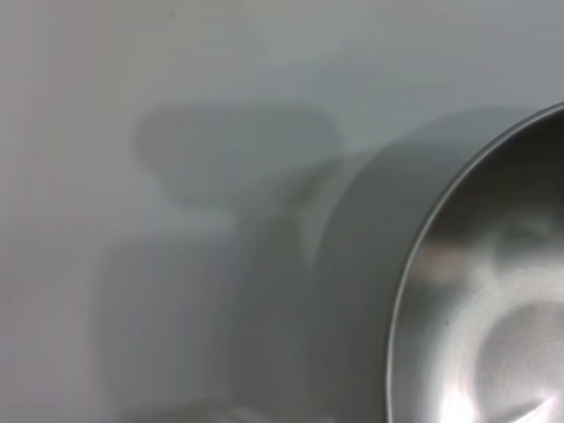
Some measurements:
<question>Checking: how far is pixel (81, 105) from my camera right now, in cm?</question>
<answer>28.6cm</answer>
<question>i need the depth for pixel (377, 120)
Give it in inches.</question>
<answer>11.4in</answer>
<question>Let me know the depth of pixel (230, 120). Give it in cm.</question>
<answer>28.7cm</answer>
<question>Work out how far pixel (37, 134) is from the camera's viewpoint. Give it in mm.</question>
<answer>281mm</answer>
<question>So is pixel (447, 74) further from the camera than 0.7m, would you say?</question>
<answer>no</answer>
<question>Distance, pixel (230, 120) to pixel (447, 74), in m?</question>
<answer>0.120m</answer>
